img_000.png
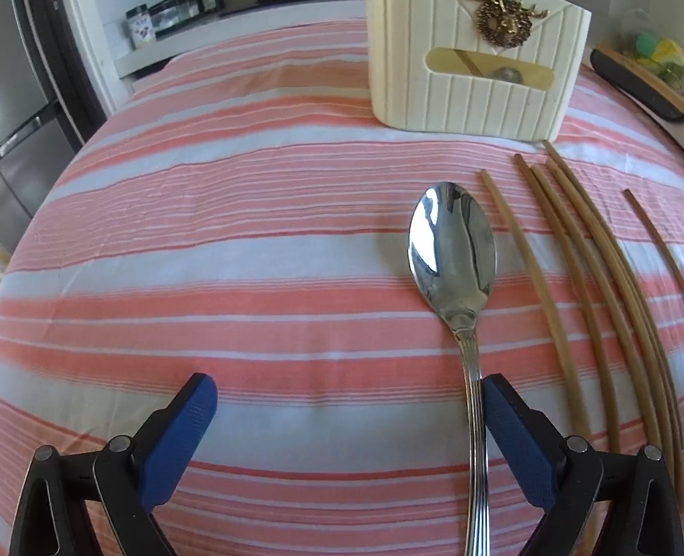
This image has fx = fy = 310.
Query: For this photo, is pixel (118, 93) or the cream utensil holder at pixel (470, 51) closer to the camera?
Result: the cream utensil holder at pixel (470, 51)
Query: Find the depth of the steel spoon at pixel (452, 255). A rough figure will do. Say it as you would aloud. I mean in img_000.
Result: thirteen centimetres
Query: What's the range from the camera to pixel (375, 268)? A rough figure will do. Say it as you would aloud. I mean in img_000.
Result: fourteen centimetres
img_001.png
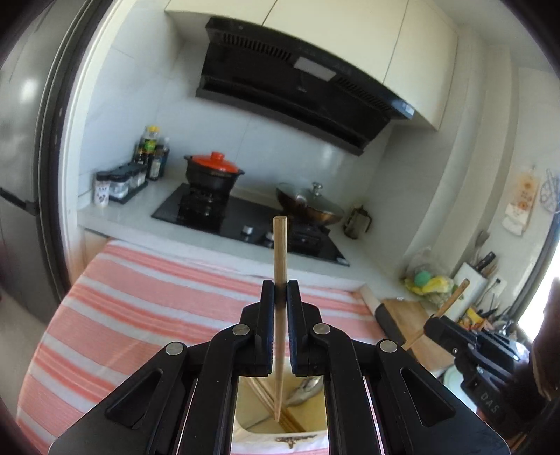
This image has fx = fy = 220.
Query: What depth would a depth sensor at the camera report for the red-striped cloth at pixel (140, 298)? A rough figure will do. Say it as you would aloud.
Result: thirty-nine centimetres
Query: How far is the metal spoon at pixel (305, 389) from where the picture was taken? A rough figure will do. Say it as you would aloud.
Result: twenty-nine centimetres
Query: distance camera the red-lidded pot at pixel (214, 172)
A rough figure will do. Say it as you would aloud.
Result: seventy-two centimetres
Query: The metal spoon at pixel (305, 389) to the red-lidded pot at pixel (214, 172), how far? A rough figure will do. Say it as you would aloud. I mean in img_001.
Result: sixty-nine centimetres
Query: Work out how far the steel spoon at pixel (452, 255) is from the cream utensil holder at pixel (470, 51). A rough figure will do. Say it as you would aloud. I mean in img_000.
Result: fourteen centimetres
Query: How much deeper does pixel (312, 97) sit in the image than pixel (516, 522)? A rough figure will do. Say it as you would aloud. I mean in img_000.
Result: seventeen centimetres
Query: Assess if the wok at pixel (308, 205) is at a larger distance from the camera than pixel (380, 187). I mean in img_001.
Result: no
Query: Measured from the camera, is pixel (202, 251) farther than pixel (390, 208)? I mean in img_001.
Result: no
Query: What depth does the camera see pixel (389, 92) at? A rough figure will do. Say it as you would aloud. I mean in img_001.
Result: sixty-five centimetres
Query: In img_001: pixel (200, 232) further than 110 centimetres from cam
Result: no
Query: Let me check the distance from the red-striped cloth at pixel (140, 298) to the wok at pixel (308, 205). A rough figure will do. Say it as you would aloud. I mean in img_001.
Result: sixty-two centimetres
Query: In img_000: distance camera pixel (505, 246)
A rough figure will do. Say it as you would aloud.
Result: fourteen centimetres
